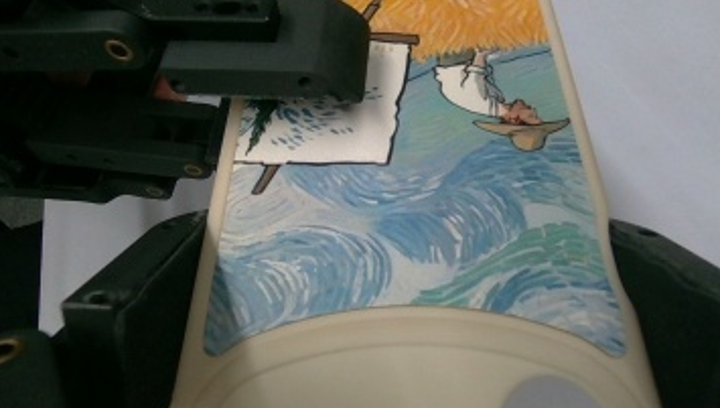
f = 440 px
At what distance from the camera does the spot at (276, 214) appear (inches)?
3.1 inches
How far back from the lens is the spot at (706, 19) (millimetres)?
217 millimetres
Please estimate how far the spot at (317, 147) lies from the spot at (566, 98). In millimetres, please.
49 millimetres
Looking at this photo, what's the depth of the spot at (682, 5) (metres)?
0.224 metres
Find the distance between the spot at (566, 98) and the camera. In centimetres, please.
8.5 centimetres
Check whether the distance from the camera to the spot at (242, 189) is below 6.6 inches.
yes
